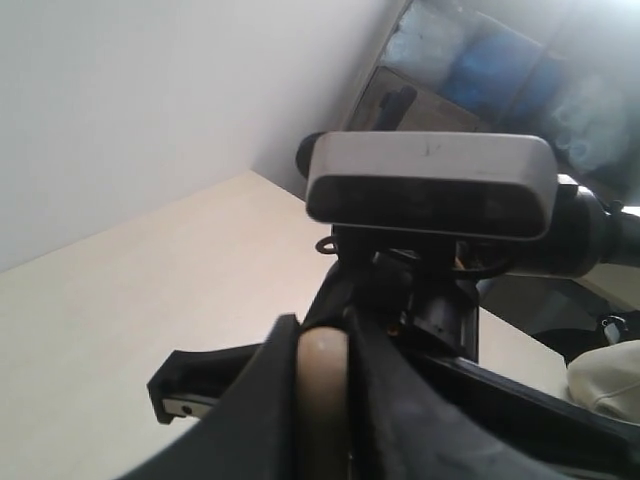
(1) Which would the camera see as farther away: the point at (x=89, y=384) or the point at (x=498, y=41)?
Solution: the point at (x=498, y=41)
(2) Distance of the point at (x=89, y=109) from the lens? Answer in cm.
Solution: 46.4 cm
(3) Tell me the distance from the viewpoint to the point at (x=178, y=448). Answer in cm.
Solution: 6.6 cm
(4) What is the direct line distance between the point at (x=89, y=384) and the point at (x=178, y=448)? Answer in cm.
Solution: 43.1 cm
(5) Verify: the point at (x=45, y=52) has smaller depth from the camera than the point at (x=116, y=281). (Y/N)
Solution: Y
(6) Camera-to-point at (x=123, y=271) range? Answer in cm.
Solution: 58.5 cm
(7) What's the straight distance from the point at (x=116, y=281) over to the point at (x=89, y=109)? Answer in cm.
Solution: 20.3 cm
